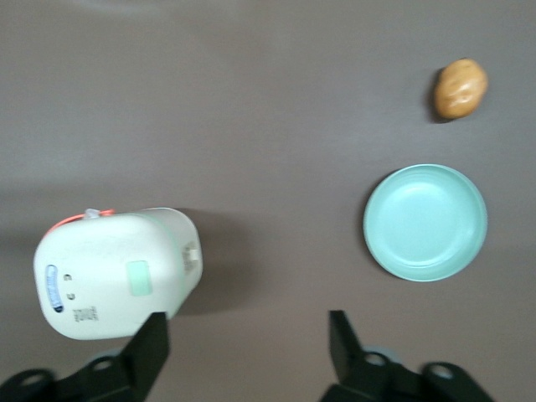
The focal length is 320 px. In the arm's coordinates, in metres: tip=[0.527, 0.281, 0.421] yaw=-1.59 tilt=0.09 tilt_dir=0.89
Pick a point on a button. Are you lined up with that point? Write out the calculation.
Button: at (136, 276)
Where the gripper would land: (284, 213)
Gap right in the image: about -0.179 m
Gap up in the image: about -0.055 m
Image right, in the arm's axes = (cos(yaw), sin(yaw)) = (cos(-1.59), sin(-1.59)) = (-0.019, -1.000)
Image up, in the arm's axes = (-sin(yaw), cos(yaw)) = (1.000, -0.019)
Move = gap right * image right + gap up * image up = -0.179 * (-0.019, -1.000) + (-0.055) * (1.000, -0.019) = (-0.052, 0.180) m
Goal = tip + move = (0.527, 0.281) + (-0.052, 0.180) = (0.475, 0.461) m
Length of the move = sqrt((-0.052)^2 + 0.180^2) = 0.187 m
Lined up (within 0.02 m)? 0.187 >= 0.02, so no
